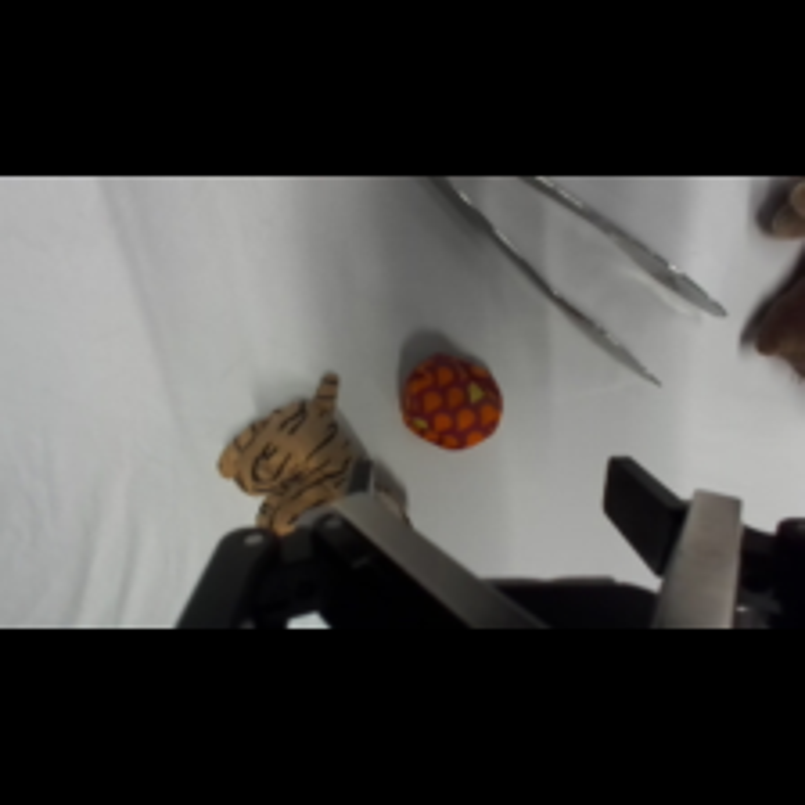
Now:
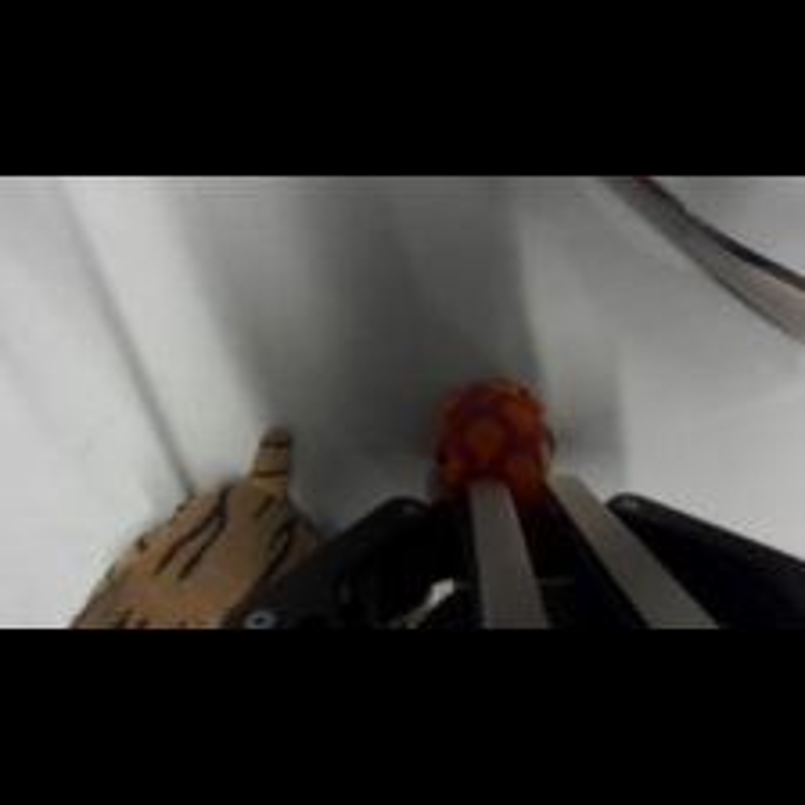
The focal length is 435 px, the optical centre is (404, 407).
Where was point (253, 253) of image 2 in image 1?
[330, 280]
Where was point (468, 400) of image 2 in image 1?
[432, 369]
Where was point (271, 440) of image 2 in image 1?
[327, 379]
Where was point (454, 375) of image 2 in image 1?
[428, 356]
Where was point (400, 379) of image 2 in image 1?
[399, 354]
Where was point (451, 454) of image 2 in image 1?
[419, 393]
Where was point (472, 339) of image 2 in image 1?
[440, 338]
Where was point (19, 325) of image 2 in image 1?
[203, 304]
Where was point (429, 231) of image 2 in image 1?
[423, 279]
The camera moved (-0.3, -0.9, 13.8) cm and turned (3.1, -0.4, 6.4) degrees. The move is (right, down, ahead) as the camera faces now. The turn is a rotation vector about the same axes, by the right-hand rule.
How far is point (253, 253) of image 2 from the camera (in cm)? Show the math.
Same point in image 1: (330, 280)
Lens distortion: small
Corrected for the turn = (330, 280) rotated by (-3.1, 0.4, -6.4) degrees = (322, 314)
Shift in x = 322 − 253 = 69 px
Pixels from centre = 322 − 404 = -82 px
Depth = (focal length × move right − pixels from centre × move ahead) / shift = (435 × (-0.3) − (-82) × 13.8) / 69 = (-130.5 − (-1131.6)) / 69 = 1001.1 / 69 = 14.5 cm
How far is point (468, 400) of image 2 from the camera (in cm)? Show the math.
Same point in image 1: (432, 369)
Lens distortion: small
Corrected for the turn = (432, 369) rotated by (-3.1, 0.4, -6.4) degrees = (432, 390)
Shift in x = 432 − 468 = -36 px
Pixels from centre = 432 − 404 = 28 px
Depth = (focal length × move right − pixels from centre × move ahead) / shift = (435 × (-0.3) − 28 × 13.8) / (-36) = (-130.5 − 386.4) / (-36) = -516.9 / (-36) = 14.4 cm
